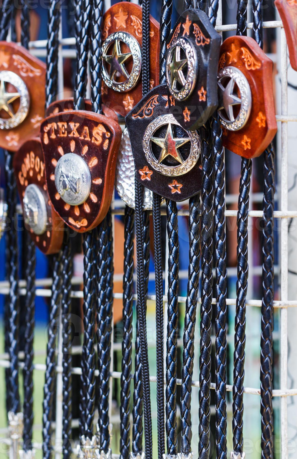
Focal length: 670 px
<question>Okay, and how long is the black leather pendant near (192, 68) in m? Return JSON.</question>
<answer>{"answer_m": 0.060}</answer>
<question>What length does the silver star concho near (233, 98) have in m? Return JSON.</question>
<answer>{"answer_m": 0.033}</answer>
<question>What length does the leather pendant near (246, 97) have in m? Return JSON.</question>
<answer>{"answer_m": 0.062}</answer>
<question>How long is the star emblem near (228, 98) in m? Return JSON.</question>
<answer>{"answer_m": 0.021}</answer>
